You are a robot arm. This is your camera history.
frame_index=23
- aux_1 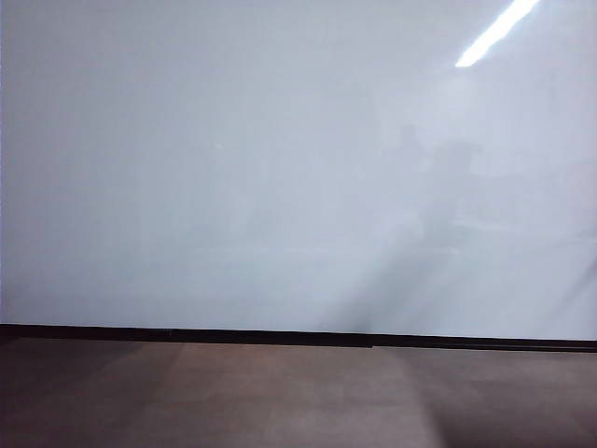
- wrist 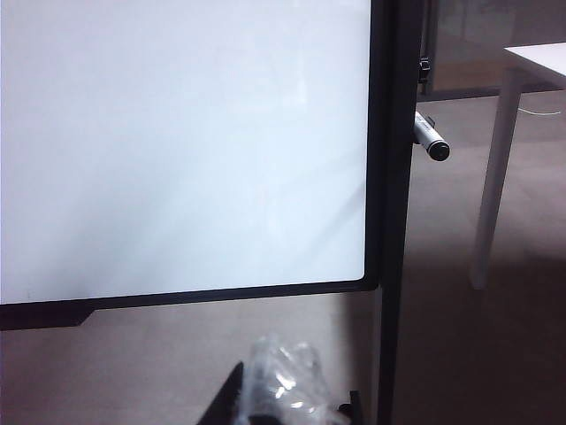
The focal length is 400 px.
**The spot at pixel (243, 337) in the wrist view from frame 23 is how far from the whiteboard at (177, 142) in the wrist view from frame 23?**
Roughly 102.2 centimetres

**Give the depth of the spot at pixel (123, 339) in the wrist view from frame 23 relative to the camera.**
Roughly 131.4 centimetres

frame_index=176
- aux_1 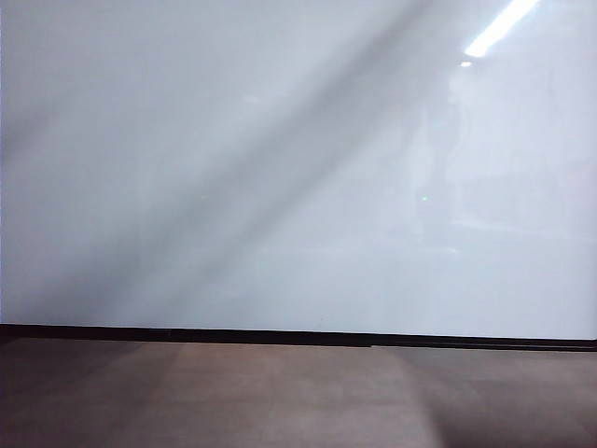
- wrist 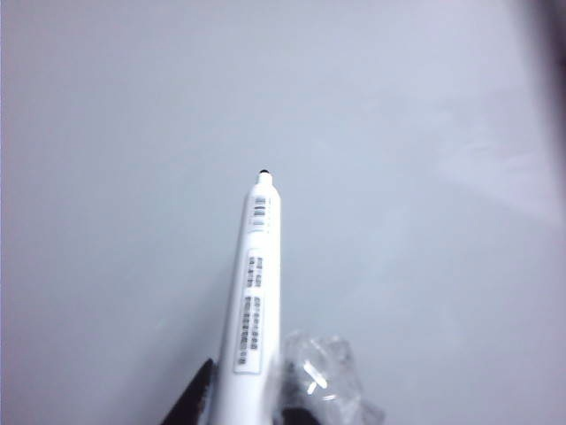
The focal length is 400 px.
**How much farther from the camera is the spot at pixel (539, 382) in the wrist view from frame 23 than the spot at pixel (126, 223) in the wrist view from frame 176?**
72.9 centimetres

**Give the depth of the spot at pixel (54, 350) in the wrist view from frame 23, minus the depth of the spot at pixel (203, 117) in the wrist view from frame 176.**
98.4 centimetres

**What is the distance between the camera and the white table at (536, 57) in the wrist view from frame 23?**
Roughly 90.5 centimetres

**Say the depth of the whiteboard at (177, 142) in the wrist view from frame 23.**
Roughly 36.6 centimetres

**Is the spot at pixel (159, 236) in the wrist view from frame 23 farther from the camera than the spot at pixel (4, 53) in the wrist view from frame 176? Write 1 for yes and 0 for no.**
1

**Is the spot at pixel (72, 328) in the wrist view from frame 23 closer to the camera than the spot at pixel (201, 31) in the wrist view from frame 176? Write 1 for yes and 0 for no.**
0

